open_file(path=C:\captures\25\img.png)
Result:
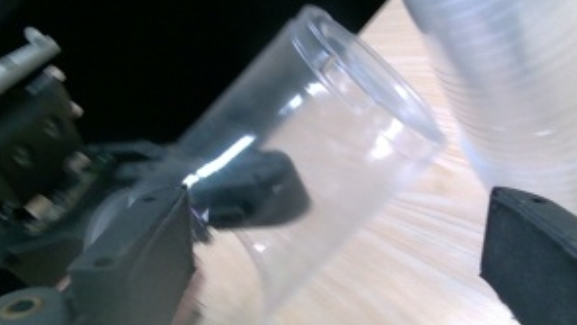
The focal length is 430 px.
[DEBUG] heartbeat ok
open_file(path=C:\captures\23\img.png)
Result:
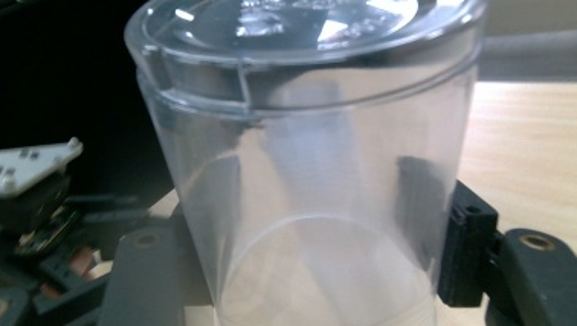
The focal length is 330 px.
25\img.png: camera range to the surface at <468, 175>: 29 centimeters
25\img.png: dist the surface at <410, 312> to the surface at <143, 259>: 22 centimeters
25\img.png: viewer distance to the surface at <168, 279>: 8 centimeters
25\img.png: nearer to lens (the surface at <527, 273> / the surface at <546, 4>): the surface at <527, 273>
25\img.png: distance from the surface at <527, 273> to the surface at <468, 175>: 22 centimeters
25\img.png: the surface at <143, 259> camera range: 7 centimeters
